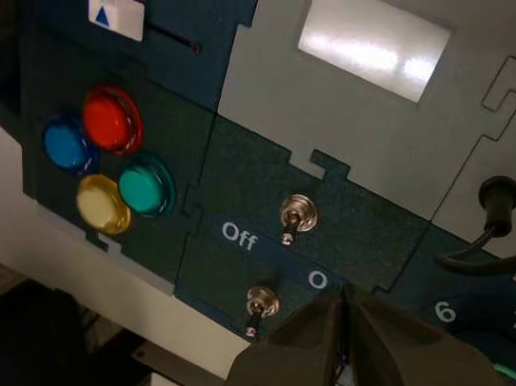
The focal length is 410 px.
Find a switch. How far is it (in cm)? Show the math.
Pixel: (299, 214)
Endpoints: (281, 219), (317, 219)
Apparent size = 317 − 281 = 36 px
Real size ≈ 1.5 cm
Distance from the camera = focal length × real size / apparent size = 410 × 1.5 / 36 = 17.1 cm
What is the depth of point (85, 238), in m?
0.233
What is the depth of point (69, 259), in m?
0.384
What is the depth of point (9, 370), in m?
0.383
